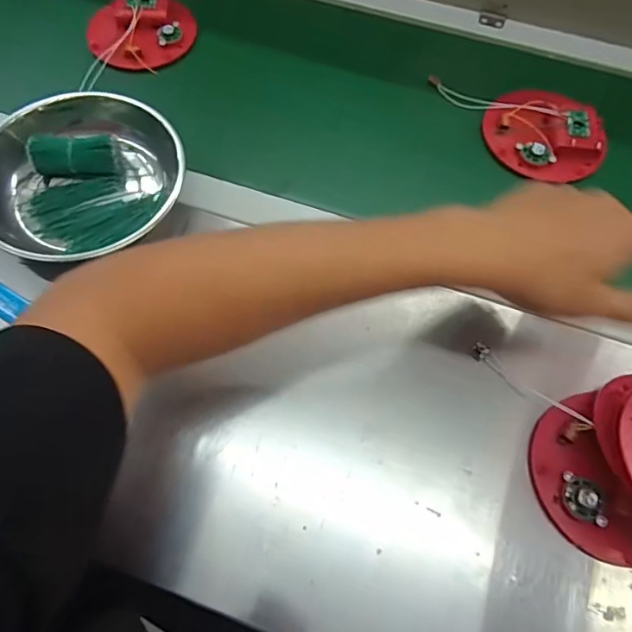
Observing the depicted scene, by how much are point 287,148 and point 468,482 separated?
428mm

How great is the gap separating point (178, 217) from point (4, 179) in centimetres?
17.2

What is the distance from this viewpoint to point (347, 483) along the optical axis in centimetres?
59.5

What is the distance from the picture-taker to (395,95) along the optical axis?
0.579 meters

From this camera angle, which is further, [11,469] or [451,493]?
[451,493]

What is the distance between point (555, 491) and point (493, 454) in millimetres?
160

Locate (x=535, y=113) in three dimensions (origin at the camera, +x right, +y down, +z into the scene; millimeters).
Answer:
(223, -207, 525)

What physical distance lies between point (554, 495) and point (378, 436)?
236 mm

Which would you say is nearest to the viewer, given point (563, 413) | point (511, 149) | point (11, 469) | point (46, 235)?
point (11, 469)

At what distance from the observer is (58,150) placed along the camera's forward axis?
45.1cm

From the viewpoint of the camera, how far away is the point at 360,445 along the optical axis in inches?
23.53

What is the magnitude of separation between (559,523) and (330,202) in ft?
1.319

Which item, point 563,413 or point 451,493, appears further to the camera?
point 451,493

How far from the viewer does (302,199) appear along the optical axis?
607mm

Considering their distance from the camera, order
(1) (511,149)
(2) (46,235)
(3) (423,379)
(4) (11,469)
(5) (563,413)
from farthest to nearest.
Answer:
(3) (423,379) > (1) (511,149) > (2) (46,235) > (5) (563,413) > (4) (11,469)

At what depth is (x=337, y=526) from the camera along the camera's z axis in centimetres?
58.7

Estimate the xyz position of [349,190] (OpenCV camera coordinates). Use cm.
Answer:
(3.9, -15.1, 60.4)

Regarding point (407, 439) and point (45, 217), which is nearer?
point (45, 217)

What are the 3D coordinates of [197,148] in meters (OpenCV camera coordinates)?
(-0.136, -0.191, 0.560)

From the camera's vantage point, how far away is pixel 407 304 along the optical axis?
437 millimetres

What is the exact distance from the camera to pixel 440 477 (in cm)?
56.6

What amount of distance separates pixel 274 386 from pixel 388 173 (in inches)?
11.15

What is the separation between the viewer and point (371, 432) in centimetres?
59.2
